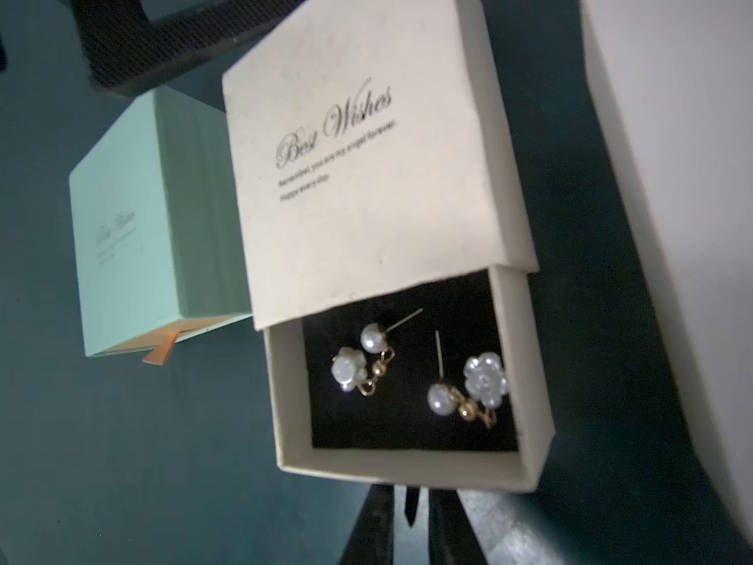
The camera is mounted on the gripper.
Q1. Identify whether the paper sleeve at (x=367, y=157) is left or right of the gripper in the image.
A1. Left

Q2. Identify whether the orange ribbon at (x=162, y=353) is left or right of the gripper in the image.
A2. Left

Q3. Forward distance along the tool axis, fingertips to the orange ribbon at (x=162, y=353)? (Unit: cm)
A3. About 7.2 cm

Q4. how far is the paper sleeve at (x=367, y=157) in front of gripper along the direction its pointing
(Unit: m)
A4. About 0.031 m

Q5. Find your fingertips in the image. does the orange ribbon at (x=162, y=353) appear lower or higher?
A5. Higher

